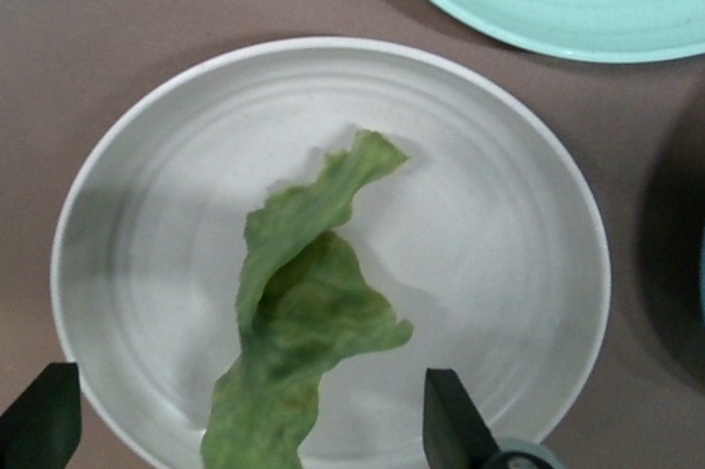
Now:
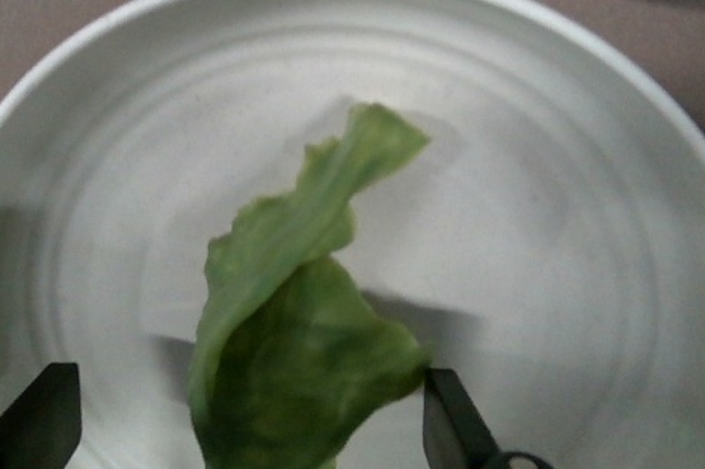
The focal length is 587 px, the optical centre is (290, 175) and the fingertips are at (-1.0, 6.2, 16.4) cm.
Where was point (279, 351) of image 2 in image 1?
[300, 296]
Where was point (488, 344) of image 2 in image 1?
[436, 293]
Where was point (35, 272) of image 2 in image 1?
[118, 233]
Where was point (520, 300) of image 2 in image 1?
[460, 262]
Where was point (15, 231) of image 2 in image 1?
[108, 205]
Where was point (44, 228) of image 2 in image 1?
[128, 203]
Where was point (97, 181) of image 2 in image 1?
[169, 170]
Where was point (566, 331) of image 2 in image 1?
[489, 283]
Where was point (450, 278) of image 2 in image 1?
[413, 245]
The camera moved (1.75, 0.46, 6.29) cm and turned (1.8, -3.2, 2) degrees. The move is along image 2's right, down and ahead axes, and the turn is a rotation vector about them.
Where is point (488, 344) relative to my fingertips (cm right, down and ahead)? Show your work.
Same point in image 1: (436, 293)
Lens distortion: small
With the camera's turn undone = (436, 293) rotated by (-1.8, 3.2, -2) degrees = (477, 308)
Parallax in y = 308 − 344 = -36 px
Pixels from centre = 308 − 175 = 133 px
Depth = (focal length × move down − pixels from centre × move ahead) ÷ parallax = (587 × 0.46 − 133 × 6.29) ÷ (-36) = (270.02 − 836.57) ÷ (-36) = -566.55 ÷ (-36) = 15.7 cm
Right of the camera = (x − centre x) × depth ÷ focal length = (488 − 290) × 15.7 ÷ 587 = 5.3 cm
Down from the camera = (y − centre y) × depth ÷ focal length = (344 − 175) × 15.7 ÷ 587 = 4.5 cm
Offset = (right, down, depth) − fingertips = (5.3, 4.5, 15.7) − (-1.0, 6.2, 16.4) = (6.3, -1.7, -0.7) cm
Is that point where the fingertips would close? no
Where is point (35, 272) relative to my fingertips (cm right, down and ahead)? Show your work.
Same point in image 1: (118, 233)
Lens distortion: small
With the camera's turn undone = (118, 233) rotated by (-1.8, 3.2, -2) degrees = (155, 256)
Parallax in x = 155 − 35 = 120 px
Pixels from centre = 155 − 290 = -135 px
Depth = (focal length × move right − pixels from centre × move ahead) ÷ parallax = (587 × 1.75 − (-135) × 6.29) ÷ 120 = (1027.25 − (-849.15)) ÷ 120 = 1876.4 ÷ 120 = 15.6 cm
Right of the camera = (x − centre x) × depth ÷ focal length = (35 − 290) × 15.6 ÷ 587 = -6.8 cm
Down from the camera = (y − centre y) × depth ÷ focal length = (272 − 175) × 15.6 ÷ 587 = 2.6 cm
Offset = (right, down, depth) − fingertips = (-6.8, 2.6, 15.6) − (-1.0, 6.2, 16.4) = (-5.8, -3.6, -0.8) cm
Is that point where the fingertips would close? no
